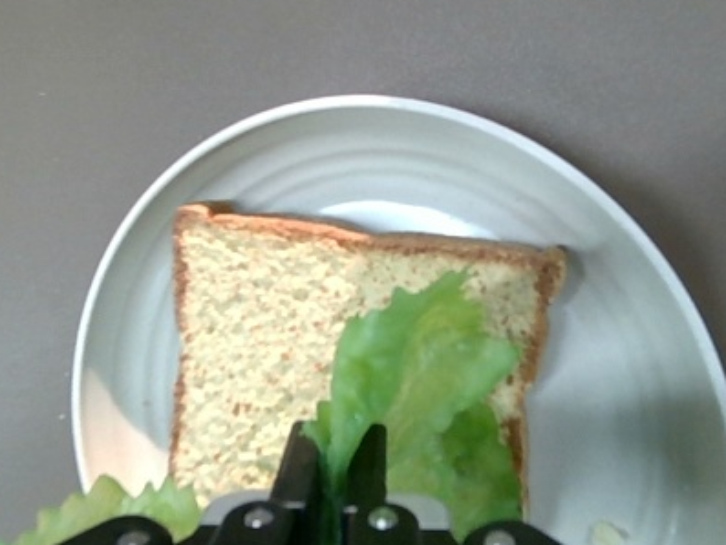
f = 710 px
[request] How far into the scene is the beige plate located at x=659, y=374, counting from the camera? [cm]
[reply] 19.4 cm
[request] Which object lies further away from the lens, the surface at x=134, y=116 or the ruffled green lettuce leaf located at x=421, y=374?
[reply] the surface at x=134, y=116
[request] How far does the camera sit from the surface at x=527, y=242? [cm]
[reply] 20.4 cm
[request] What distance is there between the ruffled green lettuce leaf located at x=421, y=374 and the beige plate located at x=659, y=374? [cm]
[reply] 7.0 cm
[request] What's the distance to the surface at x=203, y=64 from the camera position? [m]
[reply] 0.241 m
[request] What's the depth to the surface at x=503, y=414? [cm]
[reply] 19.2 cm
